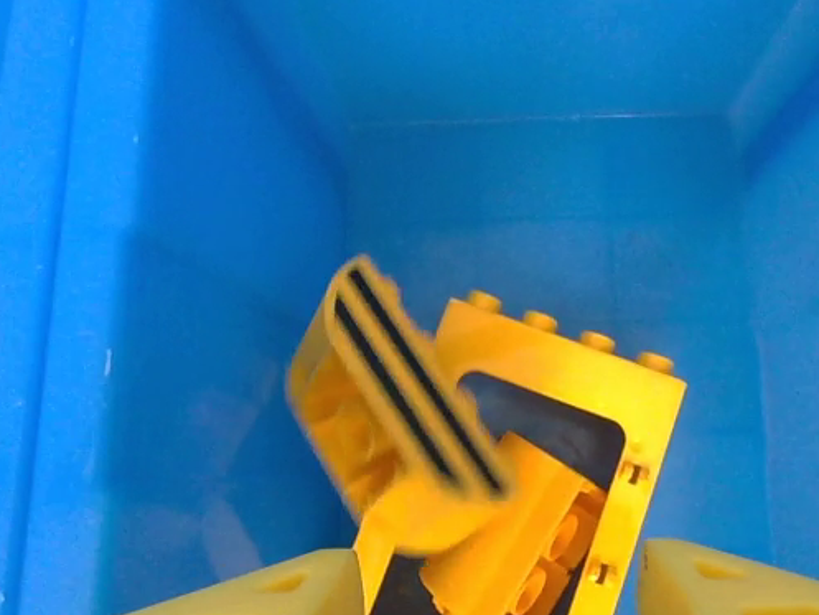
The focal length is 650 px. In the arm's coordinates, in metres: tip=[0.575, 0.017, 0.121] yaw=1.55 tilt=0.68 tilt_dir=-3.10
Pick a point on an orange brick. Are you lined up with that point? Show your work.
Orange brick: pixel (516, 568)
Spot straight below the gripper: (510, 541)
Gap right in the image ≈ 0.001 m
Gap up in the image ≈ -0.006 m
Image right, in the arm's axes = (cos(yaw), sin(yaw)) = (cos(1.55), sin(1.55)) = (0.021, 1.000)
Image up, in the arm's axes = (-sin(yaw), cos(yaw)) = (-1.000, 0.021)
Move = gap right × image right + gap up × image up = 0.001 × (0.021, 1.000) + (-0.006) × (-1.000, 0.021) = (0.006, 0.001) m
Goal = tip + move = (0.575, 0.017) + (0.006, 0.001) = (0.581, 0.018) m
Distance to move = √(0.006² + 0.001²) = 0.006 m
Lined up (within 0.02 m)? 0.006 < 0.02, so yes
